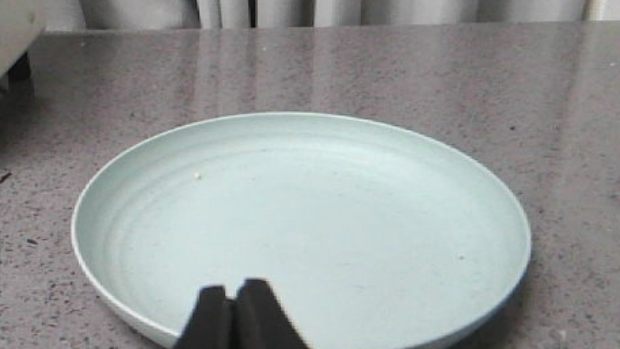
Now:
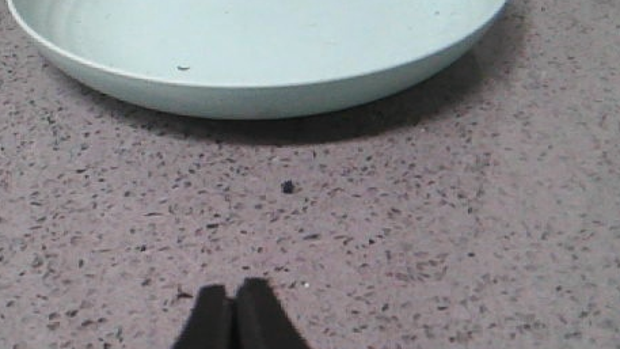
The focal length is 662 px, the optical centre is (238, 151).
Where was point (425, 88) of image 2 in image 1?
[452, 344]
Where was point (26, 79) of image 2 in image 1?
[81, 311]
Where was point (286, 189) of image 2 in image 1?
out of view
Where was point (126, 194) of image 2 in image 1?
out of view
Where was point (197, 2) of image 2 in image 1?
[238, 231]
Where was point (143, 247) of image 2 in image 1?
out of view
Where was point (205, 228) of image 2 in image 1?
out of view
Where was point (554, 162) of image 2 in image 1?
out of view
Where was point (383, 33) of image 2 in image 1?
[411, 277]
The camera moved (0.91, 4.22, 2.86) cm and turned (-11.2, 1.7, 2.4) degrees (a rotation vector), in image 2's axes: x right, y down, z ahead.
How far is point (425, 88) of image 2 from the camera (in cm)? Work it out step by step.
Match in image 1: (452, 344)
Lens distortion: small
With the camera's turn undone = (452, 344) rotated by (11.2, -1.7, -2.4) degrees = (428, 200)
Disparity in y = 200 - 88 = 112 px
Pixels from centre = 200 - 151 = 49 px
Depth = (focal length · move down - pixels from centre · move ahead) / disparity = (662 · 4.22 - 49 · 2.86) / 112 = (2793.64 - 140.14) / 112 = 2653.5 / 112 = 23.7 cm
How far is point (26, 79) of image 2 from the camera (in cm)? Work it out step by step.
Match in image 1: (81, 311)
Lens distortion: small
With the camera's turn undone = (81, 311) rotated by (11.2, -1.7, -2.4) degrees = (69, 186)
Disparity in y = 186 - 79 = 107 px
Pixels from centre = 186 - 151 = 35 px
Depth = (focal length · move down - pixels from centre · move ahead) / disparity = (662 · 4.22 - 35 · 2.86) / 107 = (2793.64 - 100.1) / 107 = 2693.54 / 107 = 25.2 cm
